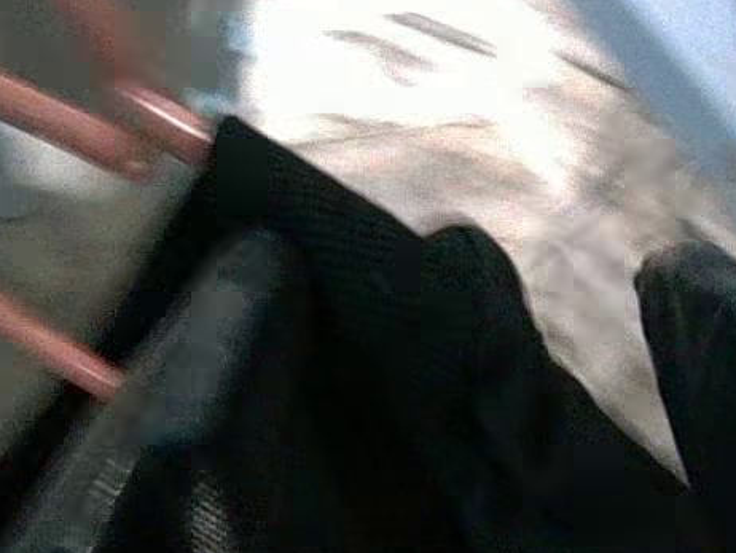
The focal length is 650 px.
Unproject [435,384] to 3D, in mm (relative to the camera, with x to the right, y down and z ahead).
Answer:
(11, 17, 101)

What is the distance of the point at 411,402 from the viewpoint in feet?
0.329

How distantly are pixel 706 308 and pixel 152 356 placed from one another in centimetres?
6.4

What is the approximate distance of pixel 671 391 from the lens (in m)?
0.085

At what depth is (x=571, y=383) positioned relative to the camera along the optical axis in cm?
13.3

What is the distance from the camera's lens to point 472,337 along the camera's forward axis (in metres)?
0.101

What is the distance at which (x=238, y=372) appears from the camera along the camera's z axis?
65 mm

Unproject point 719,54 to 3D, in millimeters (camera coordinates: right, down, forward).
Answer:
(242, -153, 424)

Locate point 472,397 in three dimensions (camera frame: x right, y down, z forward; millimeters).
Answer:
(17, 19, 103)

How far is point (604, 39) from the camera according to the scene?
1.372ft

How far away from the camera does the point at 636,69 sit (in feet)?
1.329

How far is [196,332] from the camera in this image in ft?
0.225

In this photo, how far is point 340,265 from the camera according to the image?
97 mm
